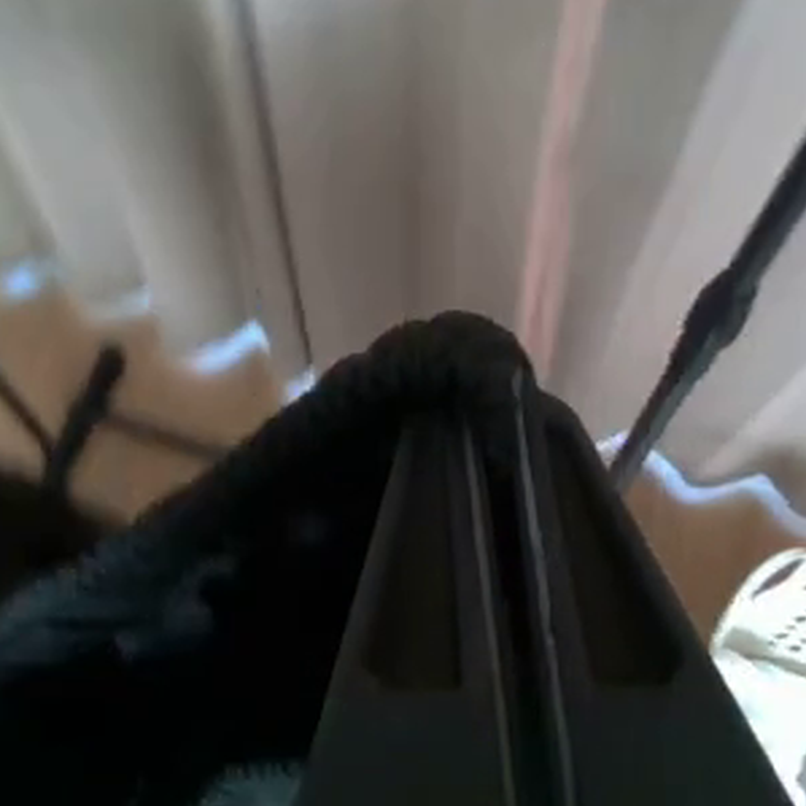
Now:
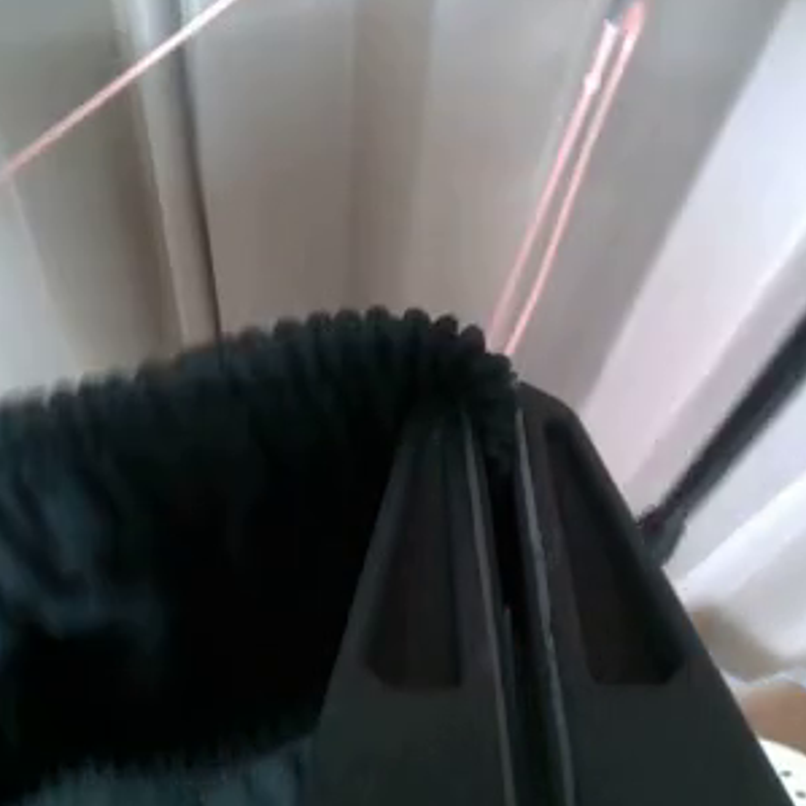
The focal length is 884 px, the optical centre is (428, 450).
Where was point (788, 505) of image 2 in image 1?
out of view
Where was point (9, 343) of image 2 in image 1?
[77, 195]
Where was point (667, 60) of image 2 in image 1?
out of view
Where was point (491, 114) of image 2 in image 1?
out of view
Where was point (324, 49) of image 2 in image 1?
out of view
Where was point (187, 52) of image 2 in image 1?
out of view
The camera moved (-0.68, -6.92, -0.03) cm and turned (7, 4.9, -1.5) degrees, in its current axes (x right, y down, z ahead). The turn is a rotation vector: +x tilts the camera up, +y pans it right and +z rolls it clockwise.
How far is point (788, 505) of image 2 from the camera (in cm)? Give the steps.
In image 1: out of view, so can't triangulate
Estimated depth ≈ 96.3 cm
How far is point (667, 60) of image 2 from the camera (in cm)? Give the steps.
In image 1: out of view, so can't triangulate
Estimated depth ≈ 57.0 cm
